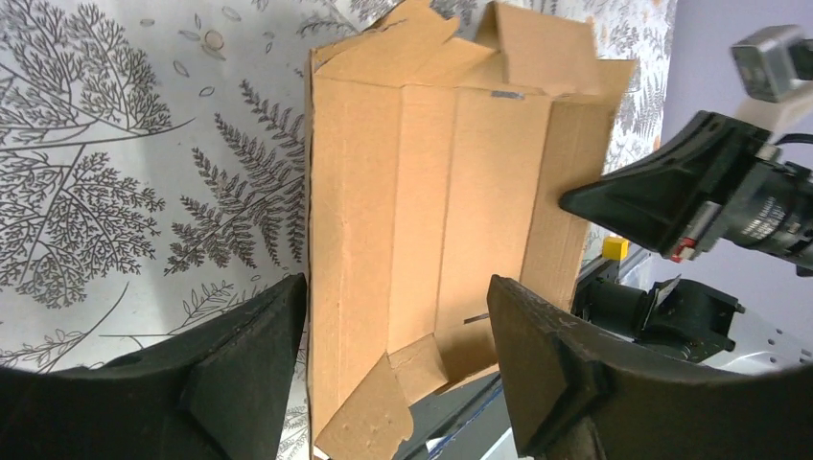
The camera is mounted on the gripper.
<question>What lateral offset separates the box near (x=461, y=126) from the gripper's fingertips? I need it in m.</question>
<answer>right 0.037</answer>
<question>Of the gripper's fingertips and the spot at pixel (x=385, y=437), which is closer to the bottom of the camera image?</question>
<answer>the spot at pixel (x=385, y=437)</answer>
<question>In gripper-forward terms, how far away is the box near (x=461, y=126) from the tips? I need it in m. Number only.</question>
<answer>0.145</answer>
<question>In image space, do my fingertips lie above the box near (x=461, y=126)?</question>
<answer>no</answer>
